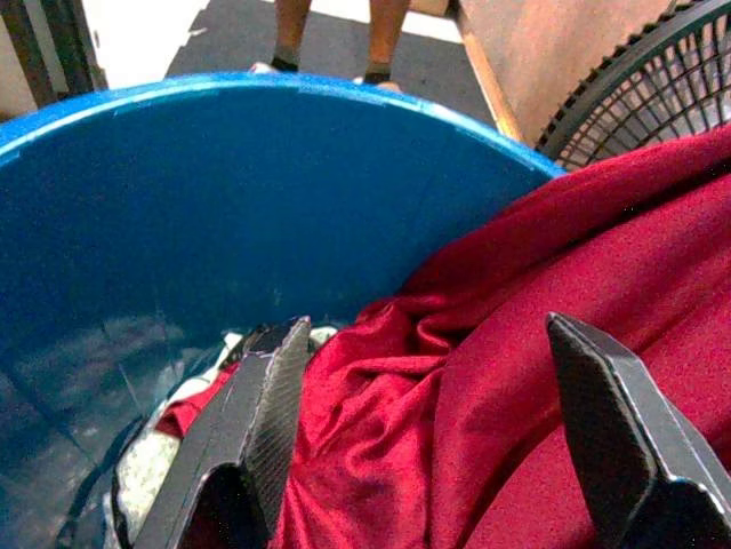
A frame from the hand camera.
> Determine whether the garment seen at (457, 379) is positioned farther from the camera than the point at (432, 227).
No.
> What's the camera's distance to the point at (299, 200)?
About 27.2 cm.
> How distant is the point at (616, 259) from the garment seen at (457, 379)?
About 8.5 cm.
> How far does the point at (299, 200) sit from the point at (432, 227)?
About 8.1 cm.
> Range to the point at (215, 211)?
About 25.2 cm.
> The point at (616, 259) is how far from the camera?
About 17.5 cm.
